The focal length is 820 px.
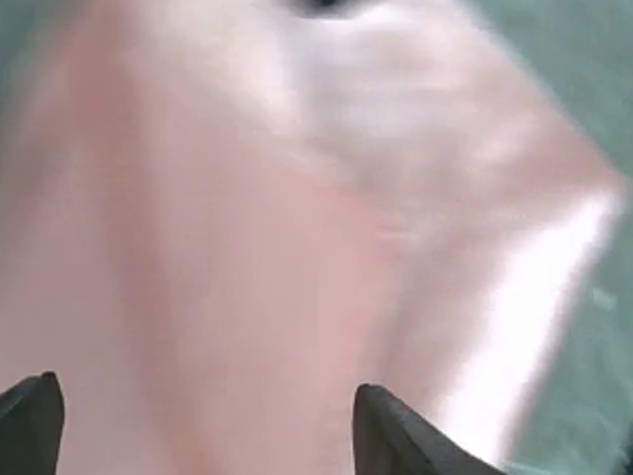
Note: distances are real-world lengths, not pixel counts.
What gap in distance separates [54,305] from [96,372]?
2.5 centimetres

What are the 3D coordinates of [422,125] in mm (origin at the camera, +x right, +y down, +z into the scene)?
(38, -40, 306)

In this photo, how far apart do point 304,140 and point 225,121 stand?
0.031 m

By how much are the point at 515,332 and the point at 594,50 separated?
0.128 m

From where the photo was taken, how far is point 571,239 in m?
0.352

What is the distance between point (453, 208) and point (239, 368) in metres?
0.108

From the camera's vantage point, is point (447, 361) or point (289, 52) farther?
point (447, 361)

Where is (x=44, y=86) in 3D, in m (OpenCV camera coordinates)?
(-0.074, -0.041, 0.219)

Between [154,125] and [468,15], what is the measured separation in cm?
13.8

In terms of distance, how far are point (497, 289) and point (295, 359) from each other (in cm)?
10.1

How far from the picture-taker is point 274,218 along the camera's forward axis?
0.271m

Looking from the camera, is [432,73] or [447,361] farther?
[447,361]

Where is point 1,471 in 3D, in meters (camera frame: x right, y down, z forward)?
(-0.044, 0.032, 0.107)

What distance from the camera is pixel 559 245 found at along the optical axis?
1.146 feet

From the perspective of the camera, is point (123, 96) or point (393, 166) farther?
point (393, 166)

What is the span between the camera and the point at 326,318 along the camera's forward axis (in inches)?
11.35

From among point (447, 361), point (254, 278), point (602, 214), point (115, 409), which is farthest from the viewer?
point (602, 214)

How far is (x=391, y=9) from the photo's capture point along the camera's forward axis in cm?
29.1

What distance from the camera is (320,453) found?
0.293m

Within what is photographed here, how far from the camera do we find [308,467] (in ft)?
0.948

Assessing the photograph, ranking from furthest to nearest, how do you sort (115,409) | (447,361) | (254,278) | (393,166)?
(447,361) > (393,166) > (254,278) > (115,409)

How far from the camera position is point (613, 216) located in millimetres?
392

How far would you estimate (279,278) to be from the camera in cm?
27.4
